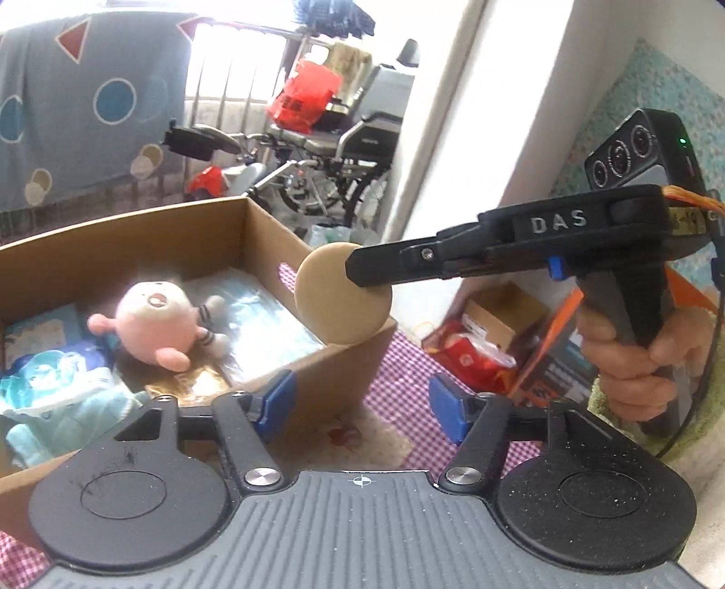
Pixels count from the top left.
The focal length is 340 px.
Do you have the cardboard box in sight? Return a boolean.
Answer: true
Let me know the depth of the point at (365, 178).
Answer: I'd estimate 127.0 cm.
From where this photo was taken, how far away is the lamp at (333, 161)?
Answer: I'd need a view that shows the lamp, and this one doesn't.
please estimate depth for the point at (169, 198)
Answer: Roughly 153.7 cm from the viewpoint.
